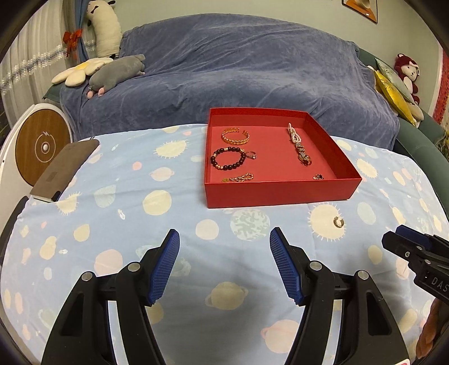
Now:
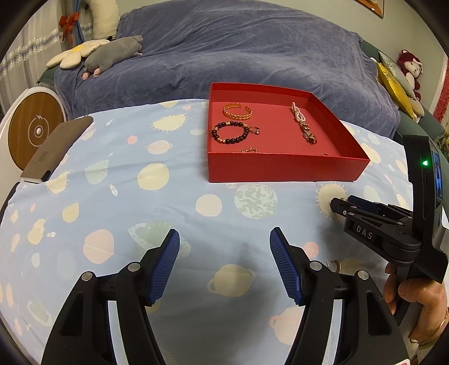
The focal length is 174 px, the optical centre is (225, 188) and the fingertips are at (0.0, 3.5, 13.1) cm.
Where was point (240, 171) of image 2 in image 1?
[235, 198]
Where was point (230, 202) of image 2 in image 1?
[227, 226]
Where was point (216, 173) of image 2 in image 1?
[214, 200]
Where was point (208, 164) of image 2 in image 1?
[207, 192]
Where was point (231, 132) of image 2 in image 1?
[229, 158]
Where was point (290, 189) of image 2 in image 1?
[283, 211]
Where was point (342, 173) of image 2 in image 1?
[335, 193]
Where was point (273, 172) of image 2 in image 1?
[266, 198]
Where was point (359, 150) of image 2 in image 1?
[353, 169]
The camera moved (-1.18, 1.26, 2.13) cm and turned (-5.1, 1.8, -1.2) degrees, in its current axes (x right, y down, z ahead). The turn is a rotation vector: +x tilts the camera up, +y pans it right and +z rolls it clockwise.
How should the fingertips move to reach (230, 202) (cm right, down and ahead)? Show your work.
Same point in image 1: (227, 226)
Lens distortion: small
Without the rotation = (227, 226) rotated by (5.1, -1.8, 1.2) degrees = (221, 210)
Shift in x = 221 − 230 = -9 px, too small to triangulate
Depth ≈ 20.1 cm
Right of the camera = (x − centre x) × depth ÷ focal length = (230 − 225) × 20.1 ÷ 174 = 0.6 cm
Down from the camera = (y − centre y) × depth ÷ focal length = (202 − 188) × 20.1 ÷ 174 = 1.6 cm
Offset = (right, down, depth) − fingertips = (0.6, 1.6, 20.1) − (0.0, 3.5, 13.1) = (0.6, -1.9, 7.0) cm
Between the fingers? no
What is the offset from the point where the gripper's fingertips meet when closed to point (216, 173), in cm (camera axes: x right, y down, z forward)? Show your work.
Same point in image 1: (214, 200)
Lens distortion: small
Without the rotation = (214, 200) rotated by (5.1, -1.8, 1.2) degrees = (208, 184)
Shift in y = 184 − 173 = 11 px
Pixels from centre = 184 − 188 = -4 px
Depth = (focal length × move down − pixels from centre × move ahead) ÷ shift = (174 × 1.26 − (-4) × 2.13) ÷ 11 = (219.24 − (-8.52)) ÷ 11 = 227.76 ÷ 11 = 20.7 cm
Right of the camera = (x − centre x) × depth ÷ focal length = (216 − 225) × 20.7 ÷ 174 = -1.1 cm
Down from the camera = (y − centre y) × depth ÷ focal length = (173 − 188) × 20.7 ÷ 174 = -1.8 cm
Offset = (right, down, depth) − fingertips = (-1.1, -1.8, 20.7) − (0.0, 3.5, 13.1) = (-1.1, -5.3, 7.6) cm
Between the fingers? no
